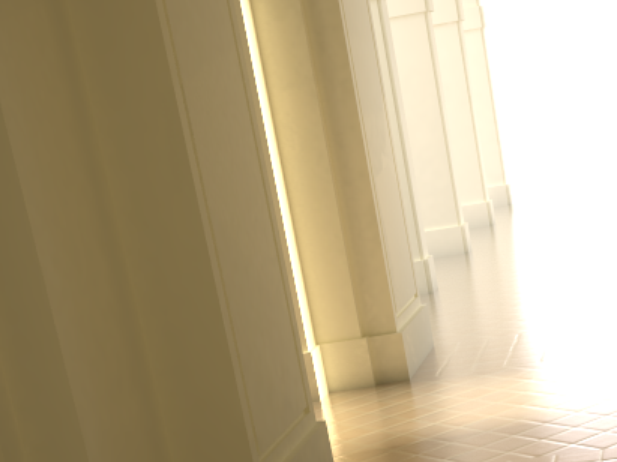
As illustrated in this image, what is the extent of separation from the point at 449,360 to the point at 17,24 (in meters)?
6.46

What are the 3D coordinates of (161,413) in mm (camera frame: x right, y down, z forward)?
(-799, 986, 7198)

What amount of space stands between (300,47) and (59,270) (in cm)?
533

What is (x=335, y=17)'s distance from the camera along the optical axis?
1129 centimetres

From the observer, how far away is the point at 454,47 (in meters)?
23.9

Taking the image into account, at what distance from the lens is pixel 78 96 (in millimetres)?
6954

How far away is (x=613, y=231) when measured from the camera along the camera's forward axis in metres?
19.7

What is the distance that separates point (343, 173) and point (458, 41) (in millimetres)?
12953

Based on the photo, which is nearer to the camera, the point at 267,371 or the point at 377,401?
the point at 267,371

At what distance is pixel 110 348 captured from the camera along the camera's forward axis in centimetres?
672

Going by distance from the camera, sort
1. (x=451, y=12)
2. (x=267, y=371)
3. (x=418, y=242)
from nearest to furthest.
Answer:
(x=267, y=371)
(x=418, y=242)
(x=451, y=12)

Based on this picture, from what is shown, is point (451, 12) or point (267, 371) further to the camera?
point (451, 12)

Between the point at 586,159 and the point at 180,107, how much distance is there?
108 ft

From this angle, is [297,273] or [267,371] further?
[297,273]

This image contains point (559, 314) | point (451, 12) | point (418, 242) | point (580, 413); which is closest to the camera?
point (580, 413)

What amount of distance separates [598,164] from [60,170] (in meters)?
30.5

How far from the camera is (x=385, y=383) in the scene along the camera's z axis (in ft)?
37.7

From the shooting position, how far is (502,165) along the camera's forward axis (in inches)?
1093

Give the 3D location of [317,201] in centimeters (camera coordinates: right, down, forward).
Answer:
(8, -23, 1140)

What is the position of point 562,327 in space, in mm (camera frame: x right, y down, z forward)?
(2442, 910, 12600)

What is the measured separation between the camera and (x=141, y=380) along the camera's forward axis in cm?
703

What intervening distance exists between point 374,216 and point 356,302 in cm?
75

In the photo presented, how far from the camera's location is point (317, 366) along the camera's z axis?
446 inches
